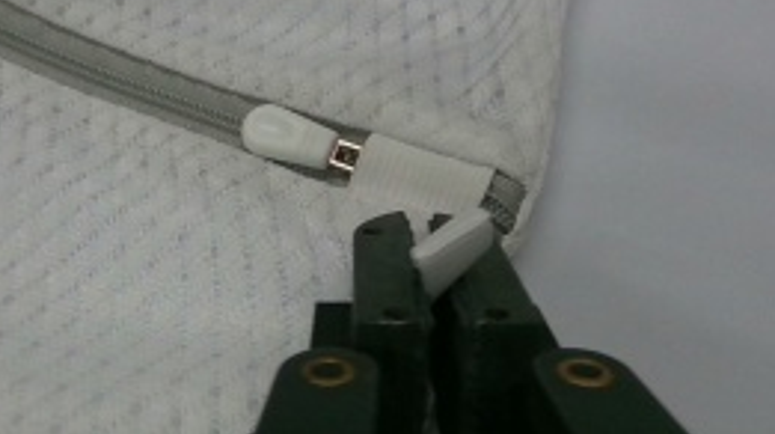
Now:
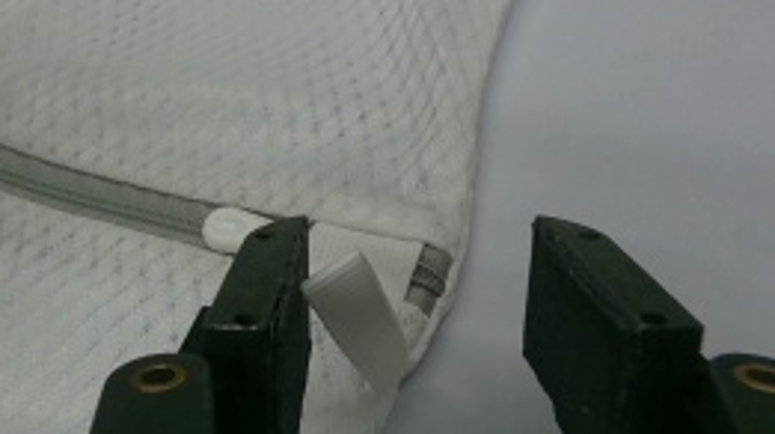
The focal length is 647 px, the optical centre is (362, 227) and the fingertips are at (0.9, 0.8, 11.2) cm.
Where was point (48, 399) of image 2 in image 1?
[67, 304]
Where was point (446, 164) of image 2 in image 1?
[526, 80]
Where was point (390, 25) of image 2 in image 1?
out of view
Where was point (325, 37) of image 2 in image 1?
out of view
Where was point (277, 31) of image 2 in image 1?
out of view
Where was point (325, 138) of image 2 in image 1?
[387, 33]
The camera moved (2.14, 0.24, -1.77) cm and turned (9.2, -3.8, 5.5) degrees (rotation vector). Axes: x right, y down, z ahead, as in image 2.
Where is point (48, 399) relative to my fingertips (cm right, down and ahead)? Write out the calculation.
In image 1: (67, 304)
Lens distortion: small
Corrected for the turn = (67, 304) rotated by (-9.2, 3.8, -5.5) degrees = (122, 435)
Disparity in x = 122 - 48 = 74 px
Pixels from centre = 122 - 362 = -240 px
Depth = (focal length · move right - pixels from centre · move ahead) / disparity = (647 · 2.14 - (-240) · (-1.77)) / 74 = (1384.58 - 424.8) / 74 = 959.78 / 74 = 13.0 cm
Right of the camera = (x - centre x) · depth / focal length = (48 - 362) · 13.0 / 647 = -6.3 cm
Down from the camera = (y - centre y) · depth / focal length = (399 - 227) · 13.0 / 647 = 3.5 cm
From the fingertips = (right, down, depth) - fingertips = (-6.3, 3.5, 13.0) - (0.9, 0.8, 11.2) = (-7.2, 2.7, 1.8) cm
Between the fingers? no
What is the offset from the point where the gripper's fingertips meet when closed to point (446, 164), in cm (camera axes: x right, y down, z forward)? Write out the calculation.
In image 1: (526, 80)
Lens distortion: small
Corrected for the turn = (526, 80) rotated by (-9.2, 3.8, -5.5) degrees = (558, 168)
Disparity in x = 558 - 446 = 112 px
Pixels from centre = 558 - 362 = 196 px
Depth = (focal length · move right - pixels from centre · move ahead) / disparity = (647 · 2.14 - 196 · (-1.77)) / 112 = (1384.58 - (-346.92)) / 112 = 1731.5 / 112 = 15.5 cm
Right of the camera = (x - centre x) · depth / focal length = (446 - 362) · 15.5 / 647 = 2.0 cm
Down from the camera = (y - centre y) · depth / focal length = (164 - 227) · 15.5 / 647 = -1.5 cm
From the fingertips = (right, down, depth) - fingertips = (2.0, -1.5, 15.5) - (0.9, 0.8, 11.2) = (1.1, -2.3, 4.3) cm
Between the fingers? no
